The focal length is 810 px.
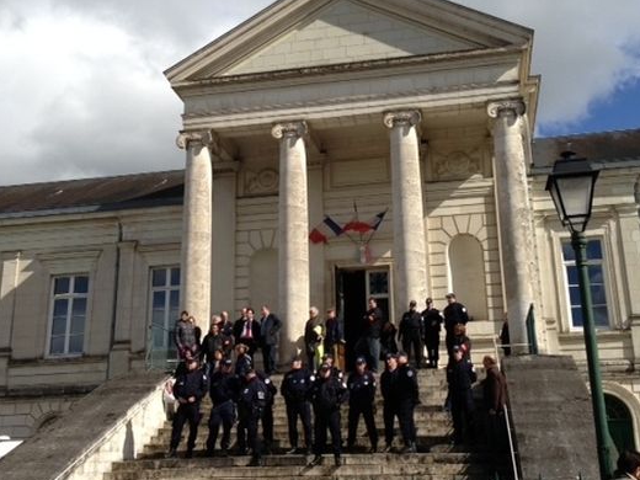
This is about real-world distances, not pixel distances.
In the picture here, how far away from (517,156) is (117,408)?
10.1 meters

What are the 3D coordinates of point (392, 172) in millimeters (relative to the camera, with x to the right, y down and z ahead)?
(1646, -1534, 18430)

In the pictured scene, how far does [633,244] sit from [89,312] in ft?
48.6

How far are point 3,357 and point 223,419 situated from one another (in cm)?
1354

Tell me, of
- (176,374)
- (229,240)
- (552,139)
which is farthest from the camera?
(552,139)

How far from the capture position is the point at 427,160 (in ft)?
67.1

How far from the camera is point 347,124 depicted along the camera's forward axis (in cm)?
1931

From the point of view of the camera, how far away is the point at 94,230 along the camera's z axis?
23776mm

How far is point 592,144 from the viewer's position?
24251 millimetres

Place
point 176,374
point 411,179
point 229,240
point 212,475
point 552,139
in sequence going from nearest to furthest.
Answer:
point 212,475 → point 176,374 → point 411,179 → point 229,240 → point 552,139

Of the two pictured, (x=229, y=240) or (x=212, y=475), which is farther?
(x=229, y=240)

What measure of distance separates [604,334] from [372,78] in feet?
27.3

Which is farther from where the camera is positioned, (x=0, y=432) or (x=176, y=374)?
(x=0, y=432)

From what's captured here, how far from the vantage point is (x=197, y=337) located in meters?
16.0

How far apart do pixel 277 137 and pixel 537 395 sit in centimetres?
997

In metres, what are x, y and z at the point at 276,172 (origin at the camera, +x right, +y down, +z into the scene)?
(-1.16, -1.77, 21.34)

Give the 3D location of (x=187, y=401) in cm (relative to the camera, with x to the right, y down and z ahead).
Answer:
(-195, 239, 1192)

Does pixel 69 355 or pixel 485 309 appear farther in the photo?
pixel 69 355

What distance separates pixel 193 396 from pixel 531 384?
16.1 ft

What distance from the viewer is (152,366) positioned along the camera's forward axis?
17065 mm

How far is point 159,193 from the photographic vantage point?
2557 centimetres

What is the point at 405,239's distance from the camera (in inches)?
682

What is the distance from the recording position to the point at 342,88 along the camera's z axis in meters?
19.1
